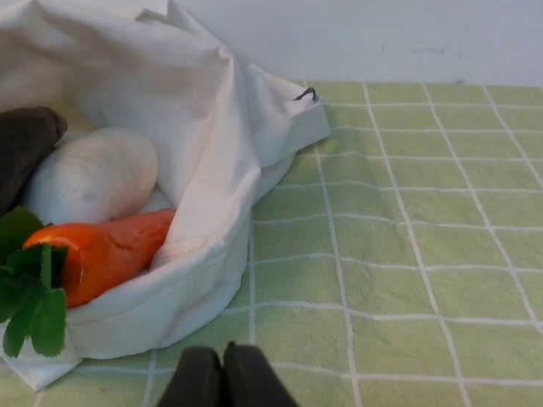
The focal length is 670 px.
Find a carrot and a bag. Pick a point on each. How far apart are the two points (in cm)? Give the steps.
Carrot: at (115, 246), depth: about 30.9 cm
Bag: at (145, 72), depth: about 37.6 cm
Gap across the image: about 9.5 cm
Depth gap = 37.6 - 30.9 = 6.7 cm
Straight-line distance = sqrt(gap across the image^2 + depth gap^2) = sqrt(9.5^2 + 6.7^2) = 11.6 cm
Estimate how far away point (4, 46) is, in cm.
34.2
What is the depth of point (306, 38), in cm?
56.3
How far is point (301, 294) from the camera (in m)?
0.38
